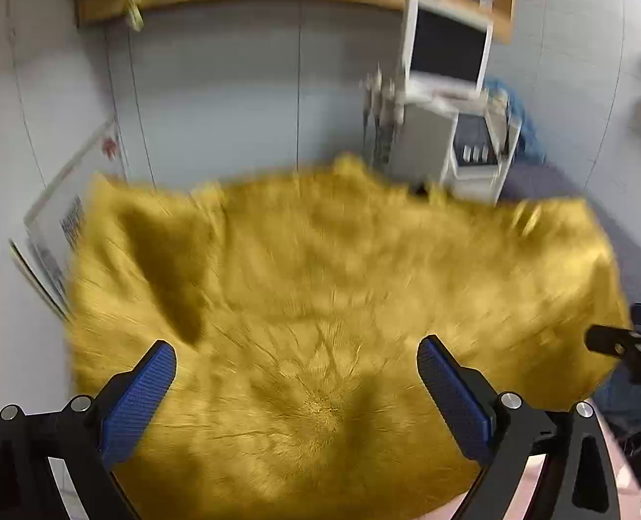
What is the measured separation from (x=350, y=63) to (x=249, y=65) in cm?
33.7

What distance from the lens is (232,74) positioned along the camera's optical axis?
811 mm

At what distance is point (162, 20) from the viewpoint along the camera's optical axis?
0.62m

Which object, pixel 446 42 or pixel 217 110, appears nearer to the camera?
pixel 446 42

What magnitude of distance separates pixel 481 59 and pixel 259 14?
699 millimetres

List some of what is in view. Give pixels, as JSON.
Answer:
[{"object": "blurred shiny gold fabric garment", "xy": [337, 304]}, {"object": "pink cover", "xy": [529, 485]}]

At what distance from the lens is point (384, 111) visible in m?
0.74

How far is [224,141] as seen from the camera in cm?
96.4

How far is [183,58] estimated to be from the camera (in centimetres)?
73.5

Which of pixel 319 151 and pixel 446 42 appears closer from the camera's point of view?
pixel 446 42

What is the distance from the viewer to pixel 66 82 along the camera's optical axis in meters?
0.44

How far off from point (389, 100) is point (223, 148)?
0.60 metres

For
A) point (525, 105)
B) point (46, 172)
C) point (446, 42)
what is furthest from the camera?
point (525, 105)

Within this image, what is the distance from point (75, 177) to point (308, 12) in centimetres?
83.4

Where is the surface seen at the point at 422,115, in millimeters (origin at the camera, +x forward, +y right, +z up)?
(651, 256, 352)

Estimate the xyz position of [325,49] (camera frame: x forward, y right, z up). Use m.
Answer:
(0.813, 0.030, 0.687)

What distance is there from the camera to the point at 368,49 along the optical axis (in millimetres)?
834

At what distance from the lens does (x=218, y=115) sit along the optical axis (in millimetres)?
896
